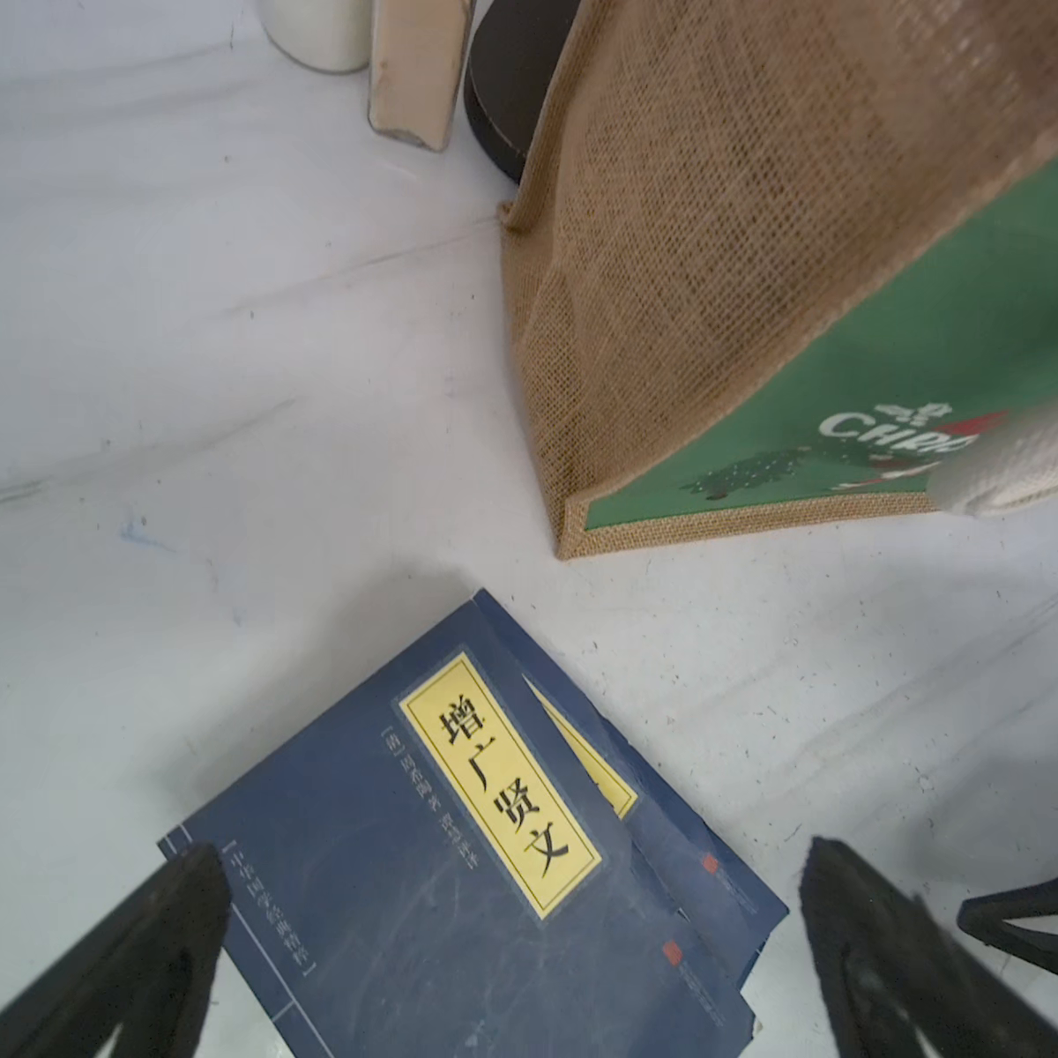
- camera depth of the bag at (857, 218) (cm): 12.0
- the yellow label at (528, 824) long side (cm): 9.1
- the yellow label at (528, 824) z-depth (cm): 22.2
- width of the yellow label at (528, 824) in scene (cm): 2.9
